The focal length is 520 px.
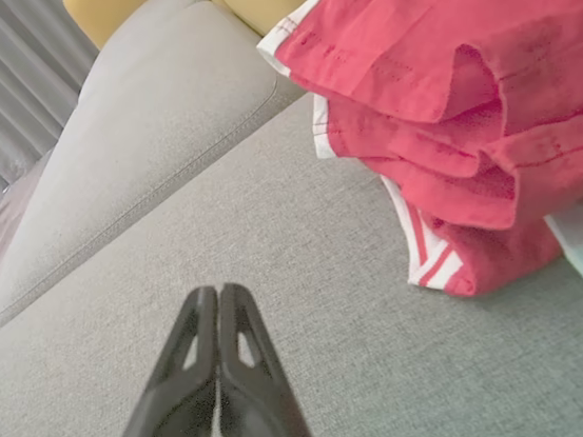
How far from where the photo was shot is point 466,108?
0.169 metres

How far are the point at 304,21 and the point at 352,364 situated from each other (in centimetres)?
15.0

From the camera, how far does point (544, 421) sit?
0.508 ft

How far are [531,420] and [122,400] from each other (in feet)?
0.611

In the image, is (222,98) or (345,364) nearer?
(345,364)

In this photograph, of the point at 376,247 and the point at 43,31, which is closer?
the point at 376,247

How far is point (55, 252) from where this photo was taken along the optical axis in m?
0.653

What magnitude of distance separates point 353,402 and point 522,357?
57mm

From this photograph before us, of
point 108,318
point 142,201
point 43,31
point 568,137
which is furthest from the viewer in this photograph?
point 43,31

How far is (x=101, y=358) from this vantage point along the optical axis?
0.296 metres

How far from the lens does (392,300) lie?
211 mm

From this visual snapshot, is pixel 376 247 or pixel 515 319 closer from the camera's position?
pixel 515 319

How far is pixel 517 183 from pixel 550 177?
10 millimetres

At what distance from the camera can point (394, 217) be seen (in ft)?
0.801

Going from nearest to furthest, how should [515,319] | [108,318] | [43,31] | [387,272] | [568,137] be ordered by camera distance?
[568,137]
[515,319]
[387,272]
[108,318]
[43,31]

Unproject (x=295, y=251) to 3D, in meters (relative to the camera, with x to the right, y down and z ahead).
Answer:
(0.002, 0.017, 0.265)

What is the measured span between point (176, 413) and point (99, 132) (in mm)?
865

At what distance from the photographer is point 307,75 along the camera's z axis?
0.224 m

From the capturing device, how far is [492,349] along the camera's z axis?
177 mm

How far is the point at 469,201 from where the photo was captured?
175 mm

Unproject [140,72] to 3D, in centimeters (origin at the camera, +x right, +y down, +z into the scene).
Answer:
(-29.8, -29.0, 101.9)

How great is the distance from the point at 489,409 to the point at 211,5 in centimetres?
138.2

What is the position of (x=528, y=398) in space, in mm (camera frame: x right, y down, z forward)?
(70, 54, 161)
